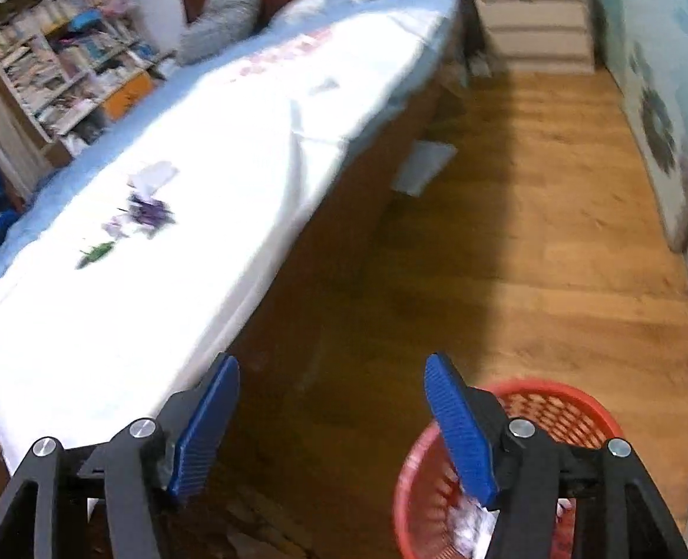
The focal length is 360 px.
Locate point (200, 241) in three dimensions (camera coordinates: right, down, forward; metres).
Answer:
(-0.136, -0.035, 0.324)

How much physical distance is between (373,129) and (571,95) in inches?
47.77

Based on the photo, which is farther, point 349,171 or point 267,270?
point 349,171

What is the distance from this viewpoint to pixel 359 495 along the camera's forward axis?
582 millimetres

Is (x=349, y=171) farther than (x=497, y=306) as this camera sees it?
No

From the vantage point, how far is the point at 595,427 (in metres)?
0.325

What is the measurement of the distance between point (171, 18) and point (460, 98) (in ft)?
7.761

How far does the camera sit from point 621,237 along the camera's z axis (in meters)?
0.691

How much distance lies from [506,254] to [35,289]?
3.205 ft

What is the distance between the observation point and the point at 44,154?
5.975 feet

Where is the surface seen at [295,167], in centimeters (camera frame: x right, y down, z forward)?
(-5.0, -11.7, 36.6)

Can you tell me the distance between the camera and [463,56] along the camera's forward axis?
1.377 meters

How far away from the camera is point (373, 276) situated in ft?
2.937

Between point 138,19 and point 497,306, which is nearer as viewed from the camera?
point 497,306

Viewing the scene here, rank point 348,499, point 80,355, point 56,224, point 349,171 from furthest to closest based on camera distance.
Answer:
1. point 56,224
2. point 348,499
3. point 349,171
4. point 80,355

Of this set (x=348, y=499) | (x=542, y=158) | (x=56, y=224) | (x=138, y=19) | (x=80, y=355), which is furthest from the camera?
(x=138, y=19)

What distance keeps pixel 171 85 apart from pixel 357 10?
103.5 centimetres

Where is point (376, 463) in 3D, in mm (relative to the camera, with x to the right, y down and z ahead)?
(63, 342, 613)

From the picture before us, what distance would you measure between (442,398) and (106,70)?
3101 millimetres

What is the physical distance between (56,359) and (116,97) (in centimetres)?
246.5

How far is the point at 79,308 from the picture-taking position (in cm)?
30.3

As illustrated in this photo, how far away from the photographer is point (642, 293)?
59.3cm

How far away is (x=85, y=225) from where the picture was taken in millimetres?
553
